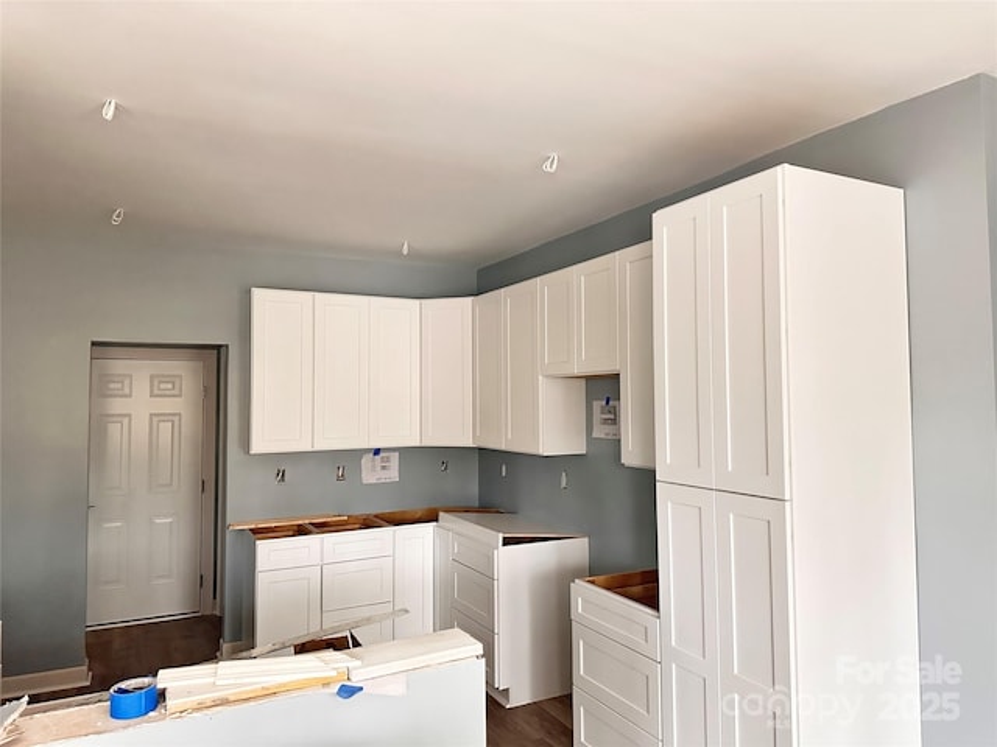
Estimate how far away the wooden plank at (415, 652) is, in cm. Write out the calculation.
Endpoints: (349, 670), (481, 643)
Physical size ≈ 33.0 cm
Apparent size = sqrt((481 - 349)^2 + (670 - 643)^2) = 135 px
Focal length ≈ 690 px
Distance = focal length * physical size / apparent size = 690 * 33.0 / 135 = 168.7 cm
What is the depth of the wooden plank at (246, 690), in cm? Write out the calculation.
Endpoints: (166, 705), (345, 680)
Physical size ≈ 38.3 cm
Apparent size = sqrt((345 - 166)^2 + (705 - 680)^2) = 181 px
Distance = focal length * physical size / apparent size = 690 * 38.3 / 181 = 146.0 cm
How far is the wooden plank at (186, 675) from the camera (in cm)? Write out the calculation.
Endpoints: (156, 679), (216, 672)
Physical size ≈ 13.2 cm
Apparent size = sqrt((216 - 156)^2 + (679 - 672)^2) = 60 px
Distance = focal length * physical size / apparent size = 690 * 13.2 / 60 = 151.8 cm
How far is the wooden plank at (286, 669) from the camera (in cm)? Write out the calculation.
Endpoints: (215, 671), (357, 663)
Physical size ≈ 31.5 cm
Apparent size = sqrt((357 - 215)^2 + (671 - 663)^2) = 142 px
Distance = focal length * physical size / apparent size = 690 * 31.5 / 142 = 153.1 cm
